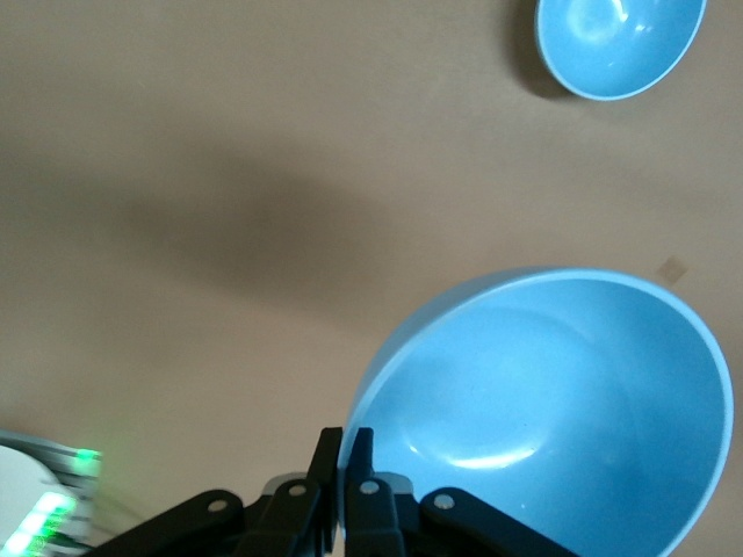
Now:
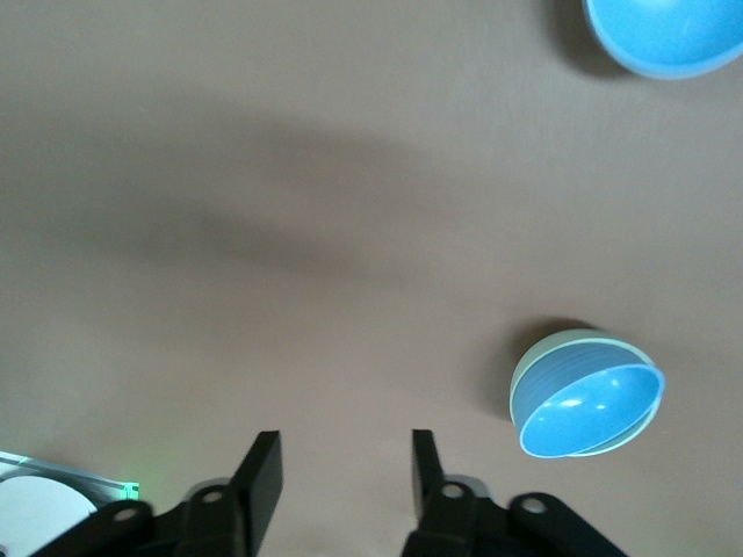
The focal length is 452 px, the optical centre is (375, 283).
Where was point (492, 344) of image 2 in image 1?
hidden
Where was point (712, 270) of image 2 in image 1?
[624, 262]
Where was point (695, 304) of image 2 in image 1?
hidden
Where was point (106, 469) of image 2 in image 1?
[62, 436]
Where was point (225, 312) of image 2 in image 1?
[203, 281]
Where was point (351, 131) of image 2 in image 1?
[335, 121]
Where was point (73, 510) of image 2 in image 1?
[30, 480]
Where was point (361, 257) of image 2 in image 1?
[336, 235]
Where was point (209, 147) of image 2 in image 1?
[202, 124]
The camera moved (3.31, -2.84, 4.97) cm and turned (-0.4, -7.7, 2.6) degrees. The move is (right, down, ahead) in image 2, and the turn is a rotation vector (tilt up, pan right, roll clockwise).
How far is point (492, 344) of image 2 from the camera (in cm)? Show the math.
Match in image 1: hidden, so can't triangulate
Estimated depth ≈ 45.2 cm
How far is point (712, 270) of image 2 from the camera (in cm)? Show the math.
Match in image 1: (624, 262)
Lens distortion: small
With the camera's turn undone = (624, 262) rotated by (0.4, 7.7, -2.6) degrees = (709, 243)
Shift in y = 243 - 270 = -27 px
Pixels from centre = 243 - 283 = -40 px
Depth = (focal length · move down - pixels from centre · move ahead) / shift = (452 · (-2.84) - (-40) · 4.97) / (-27) = (-1283.68 - (-198.8)) / (-27) = -1084.88 / (-27) = 40.2 cm
